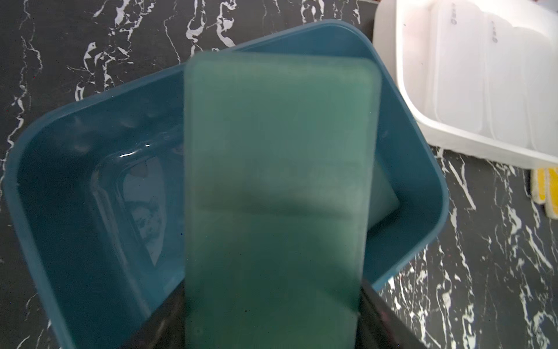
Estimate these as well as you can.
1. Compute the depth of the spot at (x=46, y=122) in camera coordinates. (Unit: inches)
6.0 inches.
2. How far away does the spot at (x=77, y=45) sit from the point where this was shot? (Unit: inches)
9.0 inches.
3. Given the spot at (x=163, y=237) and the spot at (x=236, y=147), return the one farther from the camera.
The spot at (x=163, y=237).
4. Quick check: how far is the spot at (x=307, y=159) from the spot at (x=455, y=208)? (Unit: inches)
14.3 inches.
